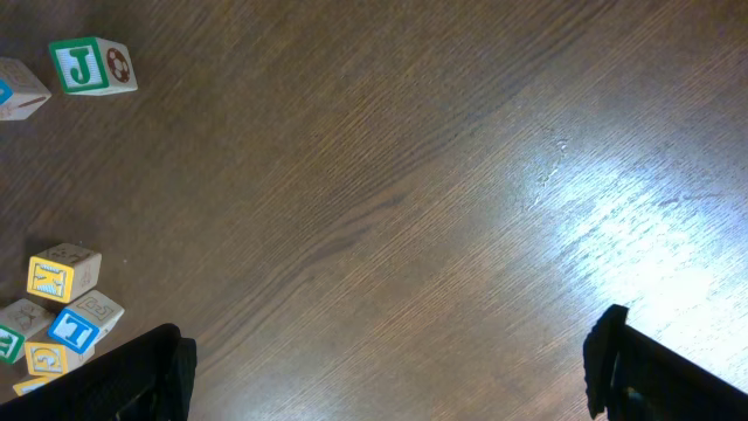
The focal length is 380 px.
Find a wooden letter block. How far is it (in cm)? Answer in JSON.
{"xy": [25, 94], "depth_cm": 24.6}
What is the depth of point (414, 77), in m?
0.266
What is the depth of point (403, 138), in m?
0.277
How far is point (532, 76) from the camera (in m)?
0.266
